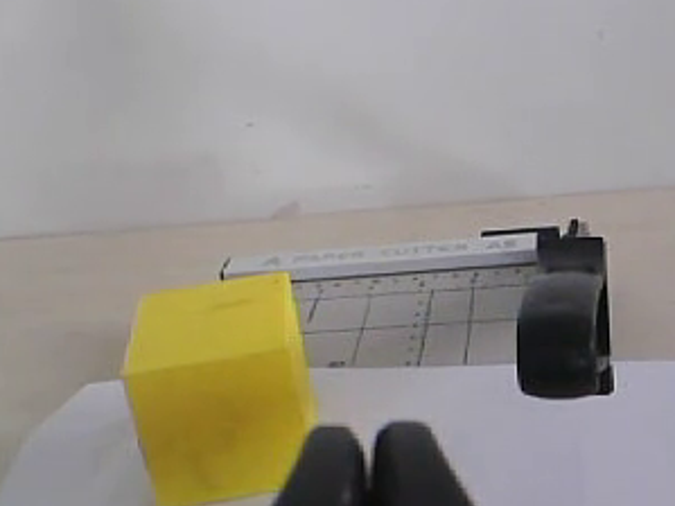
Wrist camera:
Prompt: In a left-right mirrored copy of this photo, which side shows the paper @ (570, 473), left or right?
Response: left

Prompt: If the image were mirrored left to right before planning, on which side, left or right, would the paper @ (570, 473) appear?
Response: left

